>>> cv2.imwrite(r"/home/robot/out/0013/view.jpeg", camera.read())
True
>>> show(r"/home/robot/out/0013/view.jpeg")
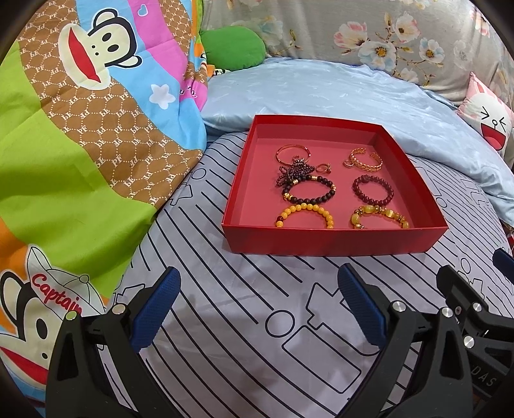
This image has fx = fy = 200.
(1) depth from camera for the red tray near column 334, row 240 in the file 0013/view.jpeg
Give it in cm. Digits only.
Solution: 16.5
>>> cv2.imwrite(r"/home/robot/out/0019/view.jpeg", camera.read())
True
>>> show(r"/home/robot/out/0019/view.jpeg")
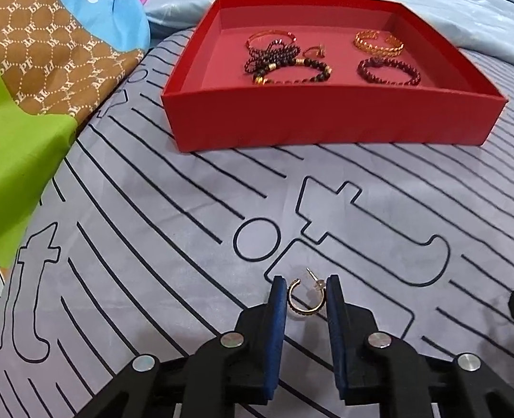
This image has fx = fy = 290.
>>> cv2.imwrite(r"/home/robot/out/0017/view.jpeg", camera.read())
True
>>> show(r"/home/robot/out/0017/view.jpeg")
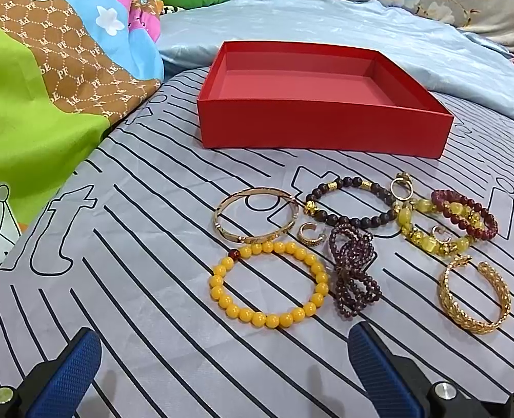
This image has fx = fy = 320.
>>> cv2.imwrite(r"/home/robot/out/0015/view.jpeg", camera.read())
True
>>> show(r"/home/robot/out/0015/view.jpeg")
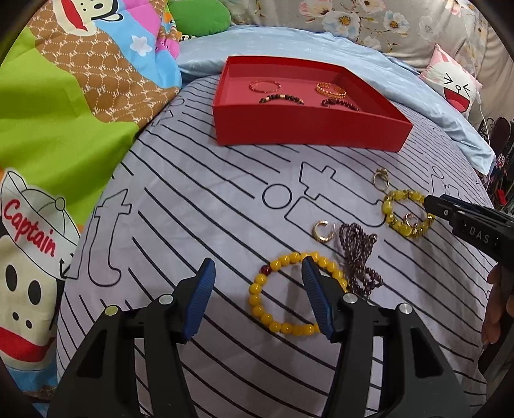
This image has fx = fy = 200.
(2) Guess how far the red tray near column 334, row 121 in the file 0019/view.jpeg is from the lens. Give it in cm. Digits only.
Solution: 17.6
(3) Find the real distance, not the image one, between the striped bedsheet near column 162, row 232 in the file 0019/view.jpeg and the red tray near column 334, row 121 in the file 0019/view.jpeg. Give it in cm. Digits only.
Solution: 12.4
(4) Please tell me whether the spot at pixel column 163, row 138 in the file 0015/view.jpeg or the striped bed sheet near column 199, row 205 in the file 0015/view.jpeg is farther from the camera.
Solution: spot at pixel column 163, row 138 in the file 0015/view.jpeg
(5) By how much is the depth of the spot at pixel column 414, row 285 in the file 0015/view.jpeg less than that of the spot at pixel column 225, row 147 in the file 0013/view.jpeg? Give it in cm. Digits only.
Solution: 21.8
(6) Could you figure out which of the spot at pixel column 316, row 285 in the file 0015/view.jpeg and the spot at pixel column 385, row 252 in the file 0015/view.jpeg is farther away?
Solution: spot at pixel column 385, row 252 in the file 0015/view.jpeg
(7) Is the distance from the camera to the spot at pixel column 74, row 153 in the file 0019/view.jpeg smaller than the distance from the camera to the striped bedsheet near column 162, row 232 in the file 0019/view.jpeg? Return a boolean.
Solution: false
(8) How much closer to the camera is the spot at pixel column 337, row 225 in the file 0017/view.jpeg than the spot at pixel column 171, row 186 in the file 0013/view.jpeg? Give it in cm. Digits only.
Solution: 5.5
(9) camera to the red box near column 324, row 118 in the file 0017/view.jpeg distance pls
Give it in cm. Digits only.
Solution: 26.2
